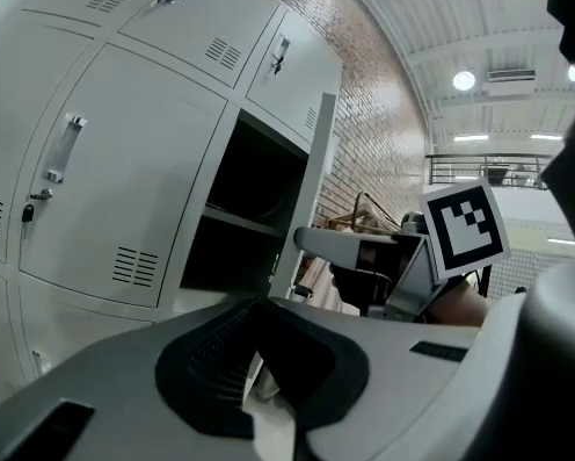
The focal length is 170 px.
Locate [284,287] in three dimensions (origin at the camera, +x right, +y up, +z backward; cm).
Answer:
(-0.2, -5.8, -17.8)

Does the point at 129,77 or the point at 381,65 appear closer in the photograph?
the point at 129,77

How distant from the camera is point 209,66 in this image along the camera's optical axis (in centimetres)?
22.4

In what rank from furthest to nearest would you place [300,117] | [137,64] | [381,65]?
[381,65] > [300,117] > [137,64]

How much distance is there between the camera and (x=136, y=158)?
0.626 feet

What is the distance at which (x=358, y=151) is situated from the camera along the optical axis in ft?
4.677

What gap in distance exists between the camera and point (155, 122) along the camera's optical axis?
19.6 centimetres

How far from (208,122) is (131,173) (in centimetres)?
15.9

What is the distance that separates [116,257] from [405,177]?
3.346 m

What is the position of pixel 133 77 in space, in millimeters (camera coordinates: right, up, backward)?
(-239, 243, -148)

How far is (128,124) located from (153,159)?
0.071 metres

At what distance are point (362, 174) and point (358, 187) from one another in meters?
0.136

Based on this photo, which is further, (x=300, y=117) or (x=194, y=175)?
(x=300, y=117)

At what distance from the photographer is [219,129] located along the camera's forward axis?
0.888 feet

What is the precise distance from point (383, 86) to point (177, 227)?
2865 mm

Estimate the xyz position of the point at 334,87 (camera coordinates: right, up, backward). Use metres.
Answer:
(0.176, 0.468, -0.473)

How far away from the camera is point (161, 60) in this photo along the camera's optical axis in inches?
6.56

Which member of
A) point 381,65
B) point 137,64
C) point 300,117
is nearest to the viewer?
point 137,64

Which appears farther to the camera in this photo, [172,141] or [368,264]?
[172,141]

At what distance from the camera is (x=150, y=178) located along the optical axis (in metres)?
0.212

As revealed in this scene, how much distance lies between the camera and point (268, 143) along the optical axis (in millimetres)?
401

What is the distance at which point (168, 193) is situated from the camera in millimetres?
237

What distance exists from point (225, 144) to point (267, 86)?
0.185m
